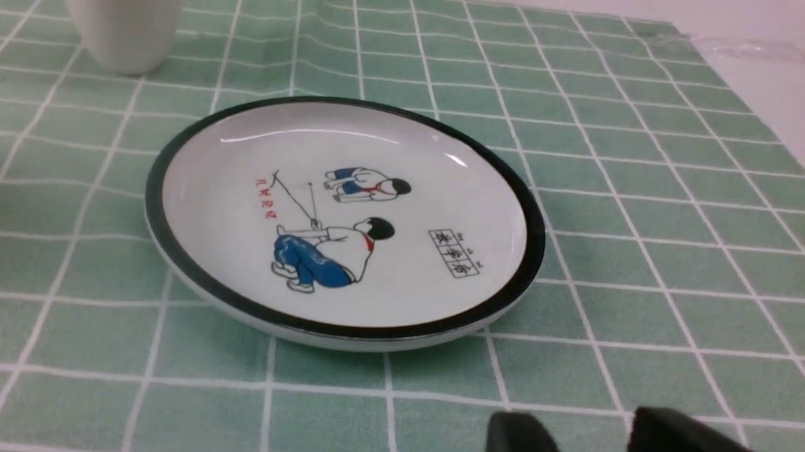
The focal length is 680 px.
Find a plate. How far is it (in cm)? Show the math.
Position in the image: (344, 222)
Endpoints: (145, 199), (543, 249)
Size in pixels = √((543 - 145)² + (249 - 199)²) = 401 px
Real size ≈ 18.9 cm
Depth = focal length · real size / size in pixels = 680 · 18.9 / 401 = 32.0 cm
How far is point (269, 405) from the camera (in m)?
0.266
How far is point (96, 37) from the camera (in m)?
0.421
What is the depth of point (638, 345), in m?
0.321
